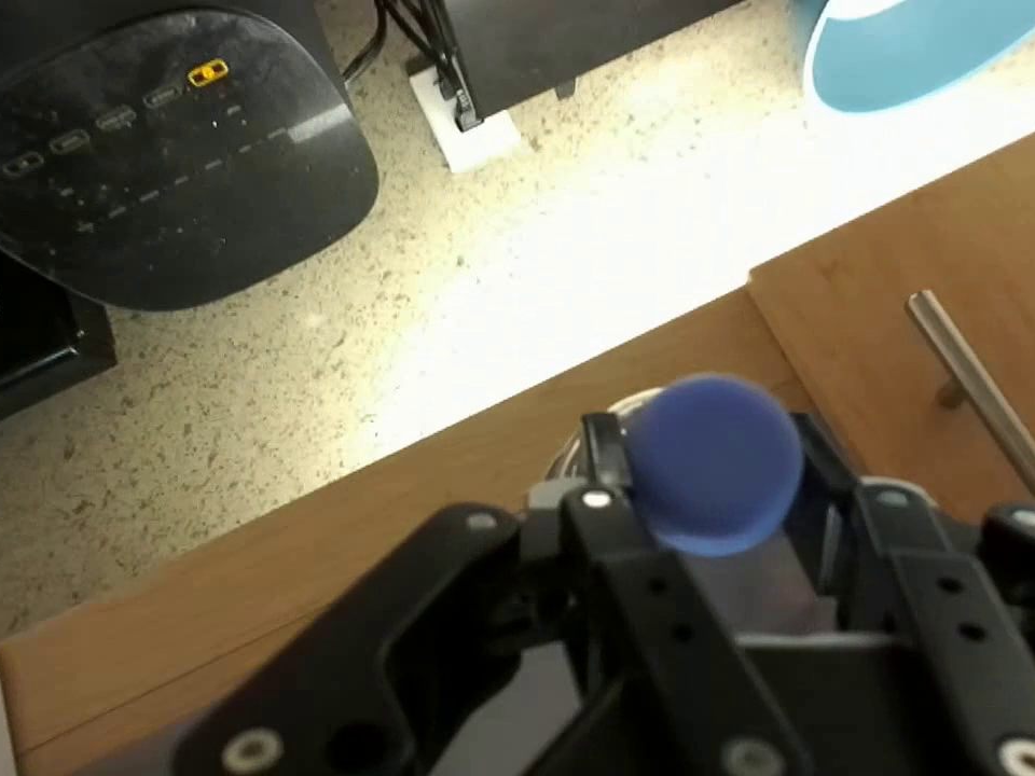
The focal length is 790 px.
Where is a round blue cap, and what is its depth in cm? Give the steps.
Location: (715, 456)
Endpoints: (703, 375), (728, 553)
Apparent span = √((728 - 703)² + (553 - 375)²) = 180 px
Physical span ≈ 3.5 cm
Distance = focal length × physical span / apparent span = 790 × 3.5 / 180 = 15.4 cm
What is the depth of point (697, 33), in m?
0.742
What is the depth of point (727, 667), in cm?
8.1
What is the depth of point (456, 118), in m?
0.731
